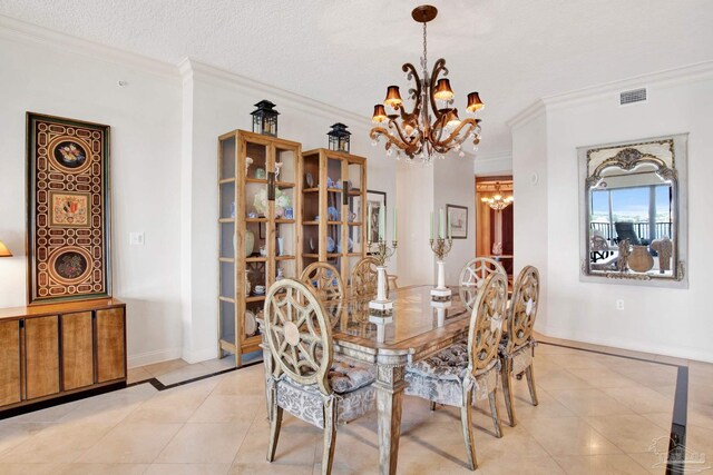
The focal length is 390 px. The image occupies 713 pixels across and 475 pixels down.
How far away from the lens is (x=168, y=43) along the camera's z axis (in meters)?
3.17

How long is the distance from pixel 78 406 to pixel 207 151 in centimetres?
225

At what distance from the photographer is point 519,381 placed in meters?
3.14

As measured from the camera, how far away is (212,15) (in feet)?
9.05

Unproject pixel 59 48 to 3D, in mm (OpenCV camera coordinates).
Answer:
(-2314, -1476, 3037)

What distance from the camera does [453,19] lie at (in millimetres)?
2781

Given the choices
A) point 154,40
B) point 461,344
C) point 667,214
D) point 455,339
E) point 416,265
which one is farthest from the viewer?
point 416,265

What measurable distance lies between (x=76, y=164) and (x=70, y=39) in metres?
0.96

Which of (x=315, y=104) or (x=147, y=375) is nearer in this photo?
(x=147, y=375)

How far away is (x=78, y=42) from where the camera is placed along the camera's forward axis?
3078 millimetres

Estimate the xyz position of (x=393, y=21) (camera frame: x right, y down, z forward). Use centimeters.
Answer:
(27, -157, 282)

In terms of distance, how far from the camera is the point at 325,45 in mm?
3184

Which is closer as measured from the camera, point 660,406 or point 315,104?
point 660,406

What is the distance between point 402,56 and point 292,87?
50.4 inches

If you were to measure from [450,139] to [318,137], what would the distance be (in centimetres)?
218

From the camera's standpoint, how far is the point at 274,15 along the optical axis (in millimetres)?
2758

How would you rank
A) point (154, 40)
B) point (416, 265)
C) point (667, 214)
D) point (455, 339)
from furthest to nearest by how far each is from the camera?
point (416, 265) → point (667, 214) → point (154, 40) → point (455, 339)

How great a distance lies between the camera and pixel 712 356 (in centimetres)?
360

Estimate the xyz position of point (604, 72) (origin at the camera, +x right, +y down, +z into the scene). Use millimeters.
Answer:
(2383, -1585, 3746)

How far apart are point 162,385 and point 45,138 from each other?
2.09 meters

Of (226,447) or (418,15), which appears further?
(418,15)

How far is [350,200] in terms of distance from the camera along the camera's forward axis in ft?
14.8

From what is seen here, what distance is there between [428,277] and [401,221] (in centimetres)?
108
